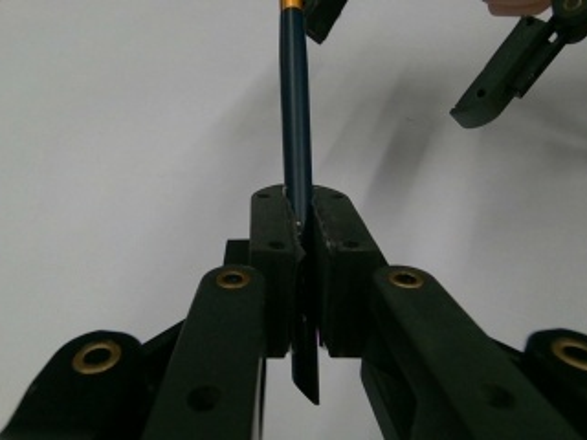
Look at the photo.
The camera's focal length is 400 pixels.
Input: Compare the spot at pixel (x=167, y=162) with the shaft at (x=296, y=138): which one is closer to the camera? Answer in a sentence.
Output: Of the spot at pixel (x=167, y=162) and the shaft at (x=296, y=138), the shallower in depth is the shaft at (x=296, y=138).
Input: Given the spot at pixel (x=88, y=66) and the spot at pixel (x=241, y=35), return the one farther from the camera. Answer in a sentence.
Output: Of the spot at pixel (x=88, y=66) and the spot at pixel (x=241, y=35), the one farther from the camera is the spot at pixel (x=241, y=35).
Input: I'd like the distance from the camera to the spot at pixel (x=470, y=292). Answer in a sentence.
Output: Along the camera's viewing axis, the spot at pixel (x=470, y=292) is 18.2 centimeters out.
